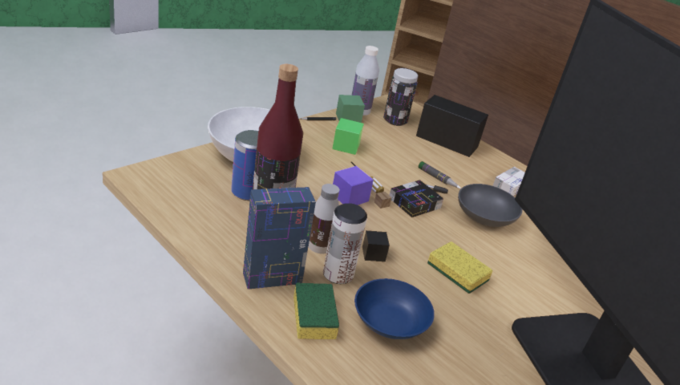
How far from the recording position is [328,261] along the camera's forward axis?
103.8 cm

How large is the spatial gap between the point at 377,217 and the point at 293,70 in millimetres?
364

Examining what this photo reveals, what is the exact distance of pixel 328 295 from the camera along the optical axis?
3.224 feet

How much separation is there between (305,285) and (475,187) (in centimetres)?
50.1

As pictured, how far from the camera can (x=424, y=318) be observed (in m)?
0.993

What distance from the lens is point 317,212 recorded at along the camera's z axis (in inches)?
42.16

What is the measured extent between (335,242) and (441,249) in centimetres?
22.9

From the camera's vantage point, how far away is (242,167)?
116.5 cm

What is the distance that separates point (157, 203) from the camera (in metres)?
1.157

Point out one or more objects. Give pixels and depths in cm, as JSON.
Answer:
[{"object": "bottle", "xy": [280, 137], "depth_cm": 103.9}, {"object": "can", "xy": [344, 243], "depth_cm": 100.2}, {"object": "cube", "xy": [347, 136], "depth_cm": 139.7}, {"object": "marker", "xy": [437, 174], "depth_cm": 137.7}]

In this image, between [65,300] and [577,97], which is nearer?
[577,97]

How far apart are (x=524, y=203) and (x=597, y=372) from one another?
0.308 m

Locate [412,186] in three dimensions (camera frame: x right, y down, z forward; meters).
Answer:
(0.149, -0.012, 1.297)

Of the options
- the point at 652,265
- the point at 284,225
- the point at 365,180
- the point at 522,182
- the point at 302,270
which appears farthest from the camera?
the point at 365,180

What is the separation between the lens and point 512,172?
4.618ft

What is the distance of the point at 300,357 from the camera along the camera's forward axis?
91.2 cm

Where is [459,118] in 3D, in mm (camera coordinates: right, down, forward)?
(275, -171, 1463)
